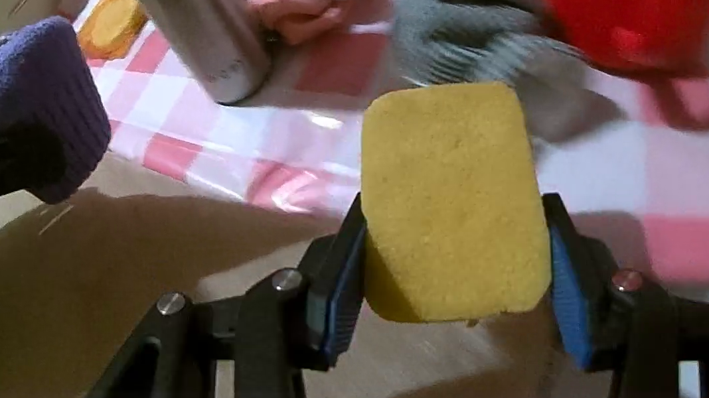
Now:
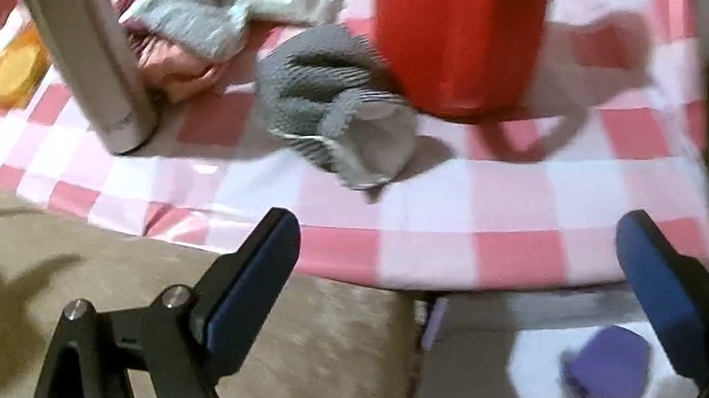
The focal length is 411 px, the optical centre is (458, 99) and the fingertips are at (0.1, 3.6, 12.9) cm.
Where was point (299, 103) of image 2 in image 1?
[443, 47]
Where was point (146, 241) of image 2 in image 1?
[250, 205]
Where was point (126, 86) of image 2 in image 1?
[232, 29]
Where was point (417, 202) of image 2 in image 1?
[582, 174]
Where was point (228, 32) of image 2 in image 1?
out of view
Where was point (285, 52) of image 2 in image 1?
out of view
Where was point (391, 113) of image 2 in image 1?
[556, 62]
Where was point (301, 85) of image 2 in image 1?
[448, 26]
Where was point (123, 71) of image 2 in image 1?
[228, 13]
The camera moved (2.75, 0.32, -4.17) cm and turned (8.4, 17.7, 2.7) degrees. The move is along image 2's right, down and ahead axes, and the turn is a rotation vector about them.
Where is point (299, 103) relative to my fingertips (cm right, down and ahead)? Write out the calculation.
Match in image 1: (443, 47)
Lens distortion: too large to triangulate
Estimated depth ≈ 23.5 cm
Right of the camera ≈ -9.6 cm
Down from the camera ≈ 0.2 cm
From the fingertips = (right, down, depth) - fingertips = (-9.6, 0.2, 23.5) - (0.1, 3.6, 12.9) = (-9.7, -3.4, 10.6) cm
Between the fingers? no
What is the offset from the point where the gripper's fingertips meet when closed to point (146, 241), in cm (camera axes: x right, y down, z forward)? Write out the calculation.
Match in image 1: (250, 205)
Lens distortion: too large to triangulate
Estimated depth ≈ 16.3 cm
Right of the camera ≈ -16.8 cm
Down from the camera ≈ 7.6 cm
From the fingertips = (right, down, depth) - fingertips = (-16.8, 7.6, 16.3) - (0.1, 3.6, 12.9) = (-16.9, 4.0, 3.4) cm
Between the fingers? no
